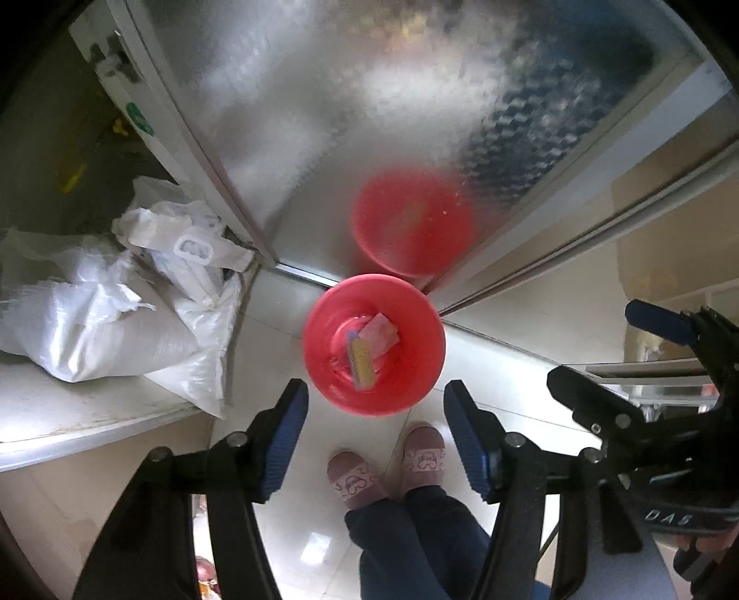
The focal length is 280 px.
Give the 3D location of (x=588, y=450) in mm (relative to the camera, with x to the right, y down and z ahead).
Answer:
(70, 45, 63)

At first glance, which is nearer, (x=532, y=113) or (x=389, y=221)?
(x=532, y=113)

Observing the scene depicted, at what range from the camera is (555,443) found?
2.042 ft

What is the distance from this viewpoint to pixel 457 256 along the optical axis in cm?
29.5

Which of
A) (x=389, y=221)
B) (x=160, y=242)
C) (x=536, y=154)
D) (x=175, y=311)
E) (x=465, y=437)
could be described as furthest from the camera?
(x=175, y=311)

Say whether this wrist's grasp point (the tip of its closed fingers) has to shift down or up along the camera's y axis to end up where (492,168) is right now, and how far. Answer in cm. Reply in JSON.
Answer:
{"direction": "up", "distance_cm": 12.6}

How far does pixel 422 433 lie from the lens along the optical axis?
1.897 ft

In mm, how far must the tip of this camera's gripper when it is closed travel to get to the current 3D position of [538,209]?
152

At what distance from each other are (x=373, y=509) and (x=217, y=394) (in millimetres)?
378

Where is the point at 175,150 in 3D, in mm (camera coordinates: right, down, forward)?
(-198, -161, 196)

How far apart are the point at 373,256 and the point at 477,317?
235 mm

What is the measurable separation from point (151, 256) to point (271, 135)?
303 millimetres

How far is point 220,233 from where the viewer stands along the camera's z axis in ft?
1.31

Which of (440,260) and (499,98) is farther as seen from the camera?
(440,260)

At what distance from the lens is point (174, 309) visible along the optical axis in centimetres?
42.4

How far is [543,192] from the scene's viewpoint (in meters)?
0.15

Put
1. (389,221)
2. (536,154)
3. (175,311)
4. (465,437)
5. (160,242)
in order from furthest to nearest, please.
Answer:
(175,311) → (160,242) → (389,221) → (536,154) → (465,437)

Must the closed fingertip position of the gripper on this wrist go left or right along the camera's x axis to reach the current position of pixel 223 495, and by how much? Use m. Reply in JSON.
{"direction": "left", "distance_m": 0.039}

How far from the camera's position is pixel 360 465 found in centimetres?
54.4

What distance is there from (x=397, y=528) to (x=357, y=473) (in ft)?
0.53

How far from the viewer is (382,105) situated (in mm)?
131

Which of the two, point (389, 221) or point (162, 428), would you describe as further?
point (162, 428)

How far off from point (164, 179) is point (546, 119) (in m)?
0.43

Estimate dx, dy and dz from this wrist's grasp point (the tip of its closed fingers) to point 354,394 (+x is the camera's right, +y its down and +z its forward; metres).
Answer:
(-0.032, 0.110, 0.343)

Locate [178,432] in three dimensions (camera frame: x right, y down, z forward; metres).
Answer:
(-0.352, 0.220, 0.386)

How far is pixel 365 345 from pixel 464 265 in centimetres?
31.3

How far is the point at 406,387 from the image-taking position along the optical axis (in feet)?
1.52
